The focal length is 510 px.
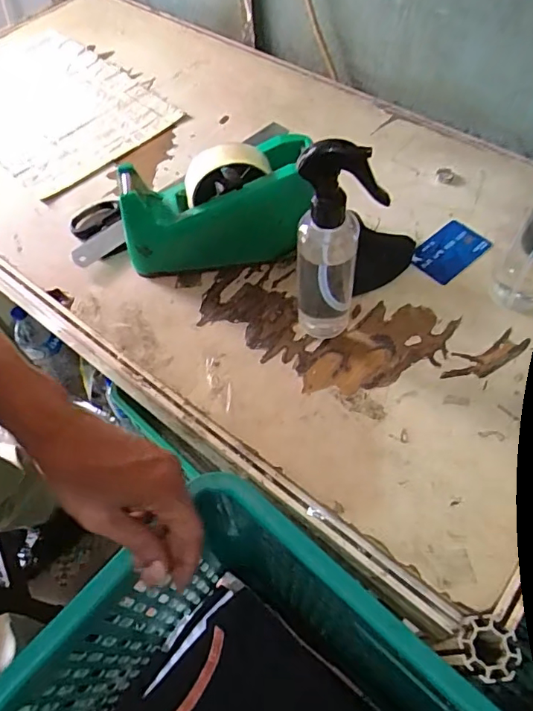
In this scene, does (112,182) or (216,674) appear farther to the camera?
(112,182)

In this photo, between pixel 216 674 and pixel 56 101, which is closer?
pixel 216 674

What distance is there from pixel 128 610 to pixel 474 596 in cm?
27.6

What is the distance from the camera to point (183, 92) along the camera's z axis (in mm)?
715

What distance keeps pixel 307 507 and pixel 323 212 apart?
0.768ft

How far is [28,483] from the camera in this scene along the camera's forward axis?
0.951m

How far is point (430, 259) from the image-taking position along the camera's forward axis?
54.3 centimetres

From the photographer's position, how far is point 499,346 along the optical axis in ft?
1.586

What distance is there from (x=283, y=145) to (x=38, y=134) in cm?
38.0

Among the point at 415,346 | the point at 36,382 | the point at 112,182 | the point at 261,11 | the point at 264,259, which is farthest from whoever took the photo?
the point at 261,11

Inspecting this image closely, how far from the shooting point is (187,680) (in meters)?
0.516

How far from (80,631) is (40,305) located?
322 mm

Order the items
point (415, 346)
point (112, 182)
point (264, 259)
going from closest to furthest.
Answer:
1. point (415, 346)
2. point (264, 259)
3. point (112, 182)

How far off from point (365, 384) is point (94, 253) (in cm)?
31.2

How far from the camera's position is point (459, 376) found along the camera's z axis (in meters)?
0.469

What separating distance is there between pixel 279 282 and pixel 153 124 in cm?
31.2

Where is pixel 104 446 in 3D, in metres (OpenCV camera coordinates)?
(-0.104, 0.059, 0.329)

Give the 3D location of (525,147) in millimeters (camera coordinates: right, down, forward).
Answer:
(324, -261, 641)

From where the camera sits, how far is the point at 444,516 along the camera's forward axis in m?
0.403

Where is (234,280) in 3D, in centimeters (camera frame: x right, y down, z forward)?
(-3.4, -7.8, 53.7)

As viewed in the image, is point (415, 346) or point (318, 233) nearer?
point (318, 233)

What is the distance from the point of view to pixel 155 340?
502 millimetres

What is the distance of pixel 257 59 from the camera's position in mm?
767
